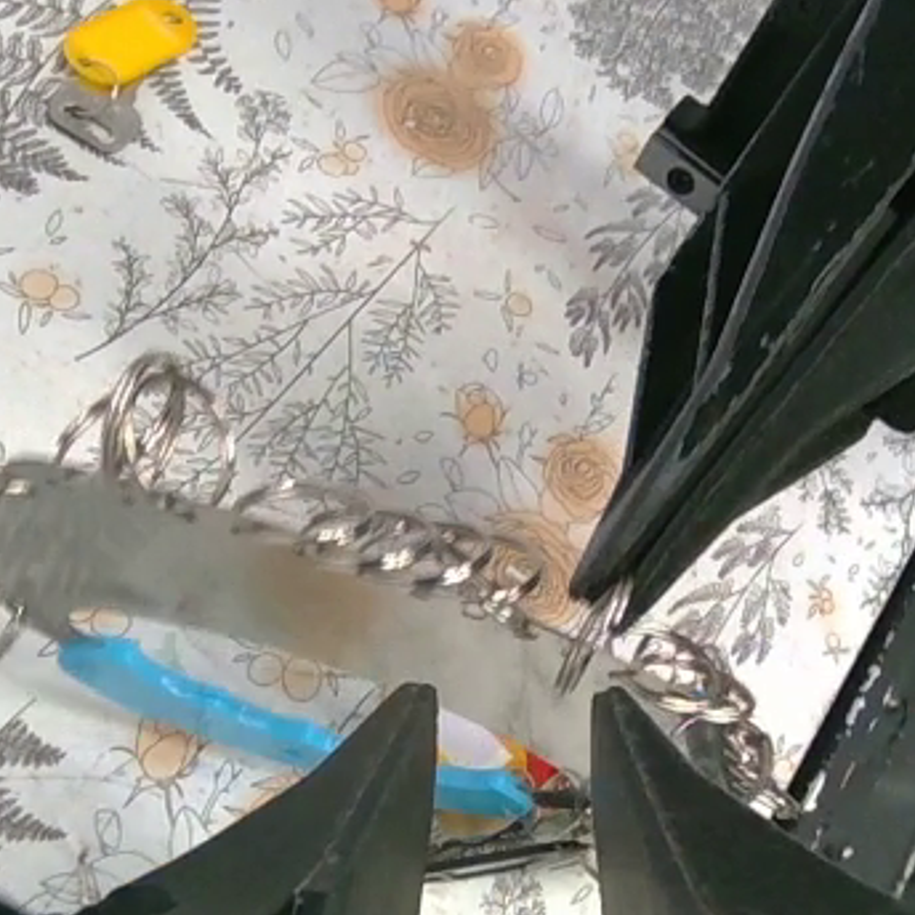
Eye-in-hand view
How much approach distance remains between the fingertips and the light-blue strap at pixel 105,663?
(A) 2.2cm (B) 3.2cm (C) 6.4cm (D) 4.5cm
C
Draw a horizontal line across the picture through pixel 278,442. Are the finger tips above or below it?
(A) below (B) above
A
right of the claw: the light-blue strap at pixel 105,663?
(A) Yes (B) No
B
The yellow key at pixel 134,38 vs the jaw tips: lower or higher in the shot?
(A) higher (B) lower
A
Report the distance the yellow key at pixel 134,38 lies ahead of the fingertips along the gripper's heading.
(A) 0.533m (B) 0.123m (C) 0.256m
C
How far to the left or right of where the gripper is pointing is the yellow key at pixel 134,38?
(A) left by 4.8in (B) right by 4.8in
A
